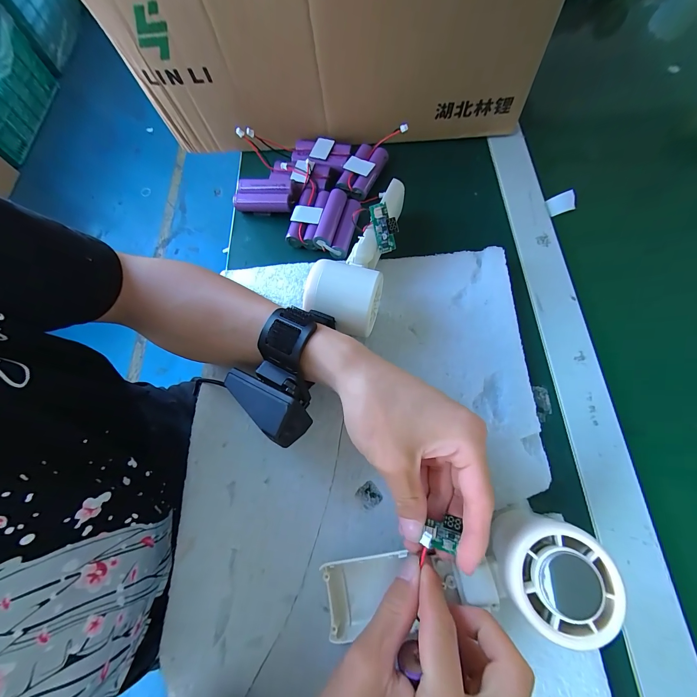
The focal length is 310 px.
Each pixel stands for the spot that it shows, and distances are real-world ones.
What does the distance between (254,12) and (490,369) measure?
1.194ft

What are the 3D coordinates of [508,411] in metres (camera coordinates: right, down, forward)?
(0.128, 0.050, 0.246)

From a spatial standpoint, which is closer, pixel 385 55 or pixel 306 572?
pixel 306 572

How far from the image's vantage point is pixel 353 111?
0.40 metres

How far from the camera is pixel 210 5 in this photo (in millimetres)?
252

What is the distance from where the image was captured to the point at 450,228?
1.140 feet

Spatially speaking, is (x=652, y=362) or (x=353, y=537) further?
(x=652, y=362)

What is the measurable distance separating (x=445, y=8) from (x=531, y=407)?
30.3 centimetres

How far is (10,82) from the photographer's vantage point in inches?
54.92

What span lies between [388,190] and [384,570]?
31.6 cm

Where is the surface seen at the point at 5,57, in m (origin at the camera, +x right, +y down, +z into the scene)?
(-1.409, -1.195, 1.266)

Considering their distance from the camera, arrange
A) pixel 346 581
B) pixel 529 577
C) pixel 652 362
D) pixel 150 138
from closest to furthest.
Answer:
pixel 529 577, pixel 346 581, pixel 652 362, pixel 150 138

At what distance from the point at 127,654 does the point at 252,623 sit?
86 millimetres

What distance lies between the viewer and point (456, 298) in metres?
0.28

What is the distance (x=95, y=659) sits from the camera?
17.6cm

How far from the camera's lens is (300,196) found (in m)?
0.33

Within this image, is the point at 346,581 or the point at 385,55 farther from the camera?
the point at 385,55

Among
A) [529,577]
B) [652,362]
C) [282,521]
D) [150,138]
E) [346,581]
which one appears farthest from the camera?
[150,138]

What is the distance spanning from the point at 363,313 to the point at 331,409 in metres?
0.08

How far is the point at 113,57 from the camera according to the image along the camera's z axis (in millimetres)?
1597

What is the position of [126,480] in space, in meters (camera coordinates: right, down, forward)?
(-0.181, 0.108, 0.251)

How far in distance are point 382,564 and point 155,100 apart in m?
0.48

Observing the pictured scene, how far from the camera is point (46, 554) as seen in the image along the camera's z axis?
18.9 centimetres
